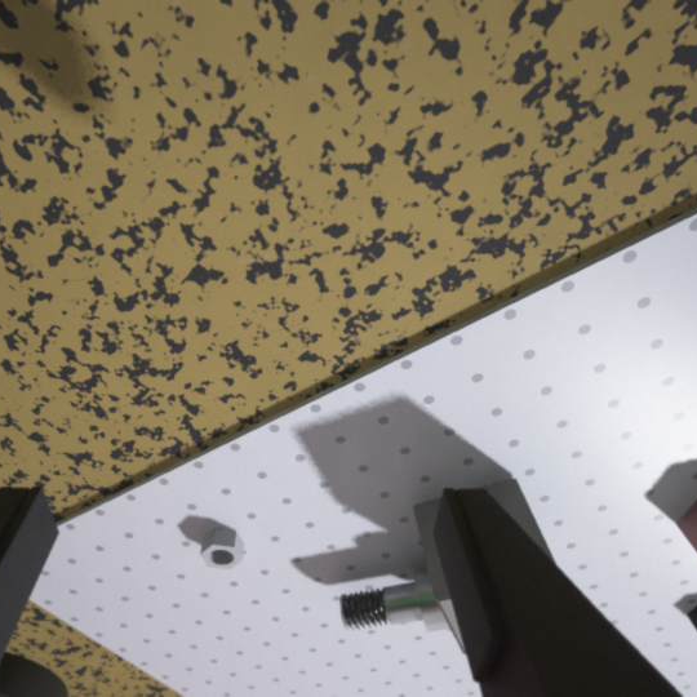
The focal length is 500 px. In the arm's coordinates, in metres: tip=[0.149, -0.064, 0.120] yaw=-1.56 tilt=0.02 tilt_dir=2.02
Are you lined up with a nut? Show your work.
Nut: at (222, 542)
Where the gripper would land: (264, 335)
Error right in the image: about -0.019 m
Error up in the image: about -0.097 m
Image right, in the arm's axes = (cos(yaw), sin(yaw)) = (cos(-1.56), sin(-1.56)) = (0.011, -1.000)
Image up, in the arm's axes = (-sin(yaw), cos(yaw)) = (1.000, 0.011)
Move = error right * image right + error up * image up = -0.019 * (0.011, -1.000) + (-0.097) * (1.000, 0.011) = (-0.097, 0.018) m
New position = tip + move = (0.149, -0.064) + (-0.097, 0.018) = (0.052, -0.046) m
Distance to move = sqrt((-0.097)^2 + 0.018^2) = 0.099 m
Lined up (within 0.02 m)? 0.099 >= 0.02, so no
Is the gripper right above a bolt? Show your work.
Bolt: at (394, 606)
Where the gripper would land: (264, 335)
Error right in the image: about 0.055 m
Error up in the image: about -0.126 m
Image right, in the arm's axes = (cos(yaw), sin(yaw)) = (cos(-1.56), sin(-1.56)) = (0.011, -1.000)
Image up, in the arm's axes = (-sin(yaw), cos(yaw)) = (1.000, 0.011)
Move = error right * image right + error up * image up = 0.055 * (0.011, -1.000) + (-0.126) * (1.000, 0.011) = (-0.125, -0.056) m
New position = tip + move = (0.149, -0.064) + (-0.125, -0.056) = (0.024, -0.120) m
Distance to move = sqrt((-0.125)^2 + (-0.056)^2) = 0.137 m
Lined up (within 0.02 m)? 0.137 >= 0.02, so no
